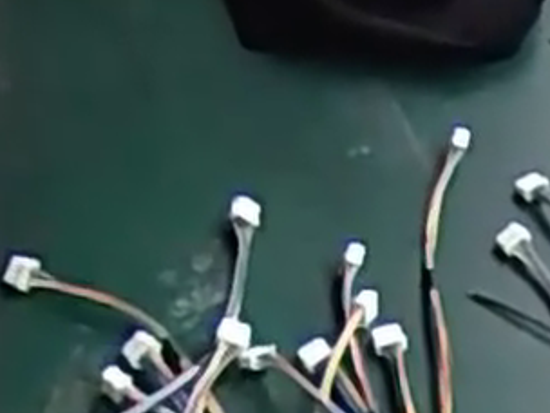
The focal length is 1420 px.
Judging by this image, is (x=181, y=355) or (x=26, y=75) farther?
(x=26, y=75)

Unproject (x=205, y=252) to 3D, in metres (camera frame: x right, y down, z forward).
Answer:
(-0.023, 0.015, 0.488)

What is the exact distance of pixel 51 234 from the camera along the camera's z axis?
0.487m

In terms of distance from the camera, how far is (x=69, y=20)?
578 millimetres

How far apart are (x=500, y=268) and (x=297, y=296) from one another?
6.9 centimetres

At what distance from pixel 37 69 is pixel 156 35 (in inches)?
1.94

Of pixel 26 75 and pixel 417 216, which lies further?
pixel 26 75

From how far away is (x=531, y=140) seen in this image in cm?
52.0

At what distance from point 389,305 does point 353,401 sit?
0.040m

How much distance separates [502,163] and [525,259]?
0.157ft

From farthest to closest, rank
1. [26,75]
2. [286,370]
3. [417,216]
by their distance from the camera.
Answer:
1. [26,75]
2. [417,216]
3. [286,370]

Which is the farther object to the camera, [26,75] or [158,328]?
[26,75]

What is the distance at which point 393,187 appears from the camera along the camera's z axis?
50.8 cm

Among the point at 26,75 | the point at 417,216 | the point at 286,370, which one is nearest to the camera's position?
the point at 286,370

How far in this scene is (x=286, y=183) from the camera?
50.8 cm

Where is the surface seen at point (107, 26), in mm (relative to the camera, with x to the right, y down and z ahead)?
(-66, -72, 575)

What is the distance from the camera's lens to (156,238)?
1.600ft

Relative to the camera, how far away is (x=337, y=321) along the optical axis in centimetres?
46.7

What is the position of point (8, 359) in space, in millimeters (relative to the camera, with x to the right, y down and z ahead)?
(-84, 48, 467)

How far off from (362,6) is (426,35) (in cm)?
2.7

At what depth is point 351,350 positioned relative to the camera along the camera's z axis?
0.457m

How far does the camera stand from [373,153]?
0.522 m

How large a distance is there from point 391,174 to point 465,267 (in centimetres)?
5.0
